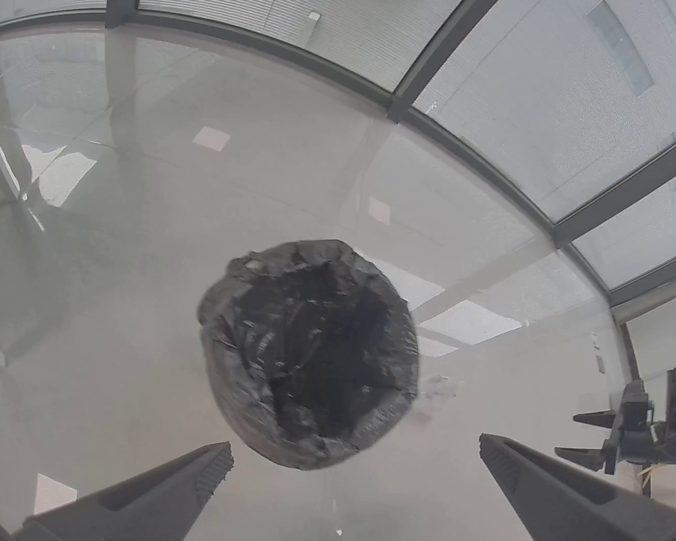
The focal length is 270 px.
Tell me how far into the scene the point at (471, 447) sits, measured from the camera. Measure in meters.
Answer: Around 0.527 meters.
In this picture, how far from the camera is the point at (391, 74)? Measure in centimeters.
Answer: Roughly 112.6 centimeters.
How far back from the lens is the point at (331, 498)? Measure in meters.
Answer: It's 0.361 meters away.
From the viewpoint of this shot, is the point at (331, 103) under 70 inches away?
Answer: Yes.
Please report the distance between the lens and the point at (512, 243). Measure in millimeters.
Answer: 1155 millimeters or so.
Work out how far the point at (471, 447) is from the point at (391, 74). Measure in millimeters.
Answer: 1511 millimeters or so.
